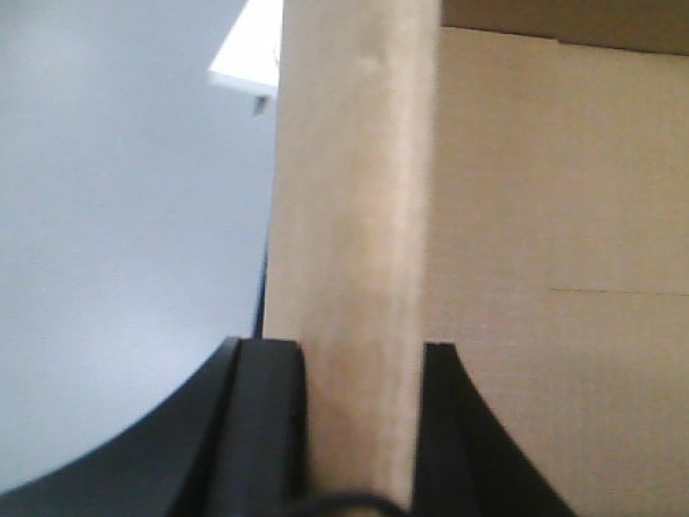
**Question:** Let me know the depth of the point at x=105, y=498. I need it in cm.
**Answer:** 6.6 cm.

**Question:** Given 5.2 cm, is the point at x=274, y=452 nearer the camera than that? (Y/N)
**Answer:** N.

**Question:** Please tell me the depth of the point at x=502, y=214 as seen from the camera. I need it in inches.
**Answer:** 13.3 in.

